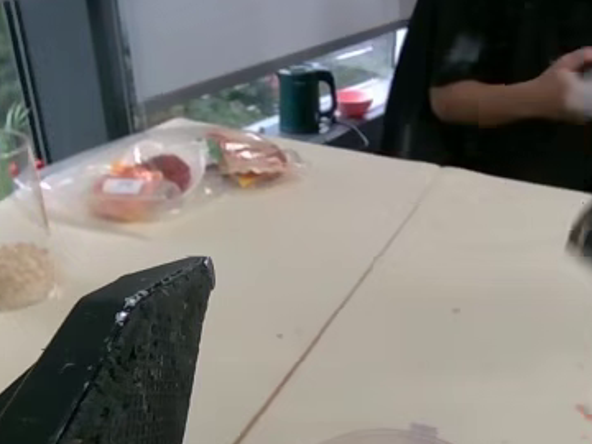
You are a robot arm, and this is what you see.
(1) Which lies at a shorter distance from the camera: pixel [518, 35] or pixel [132, 194]?
Solution: pixel [132, 194]
(2) Estimate how far from the lens pixel [476, 89] is.
Solution: 0.949m
(3) Tell me how far into the scene pixel [323, 356] sits, measured from the camera.
Solution: 0.458m
(4) is pixel [273, 416] closer than 0.2m to the camera
True or false?
Solution: false
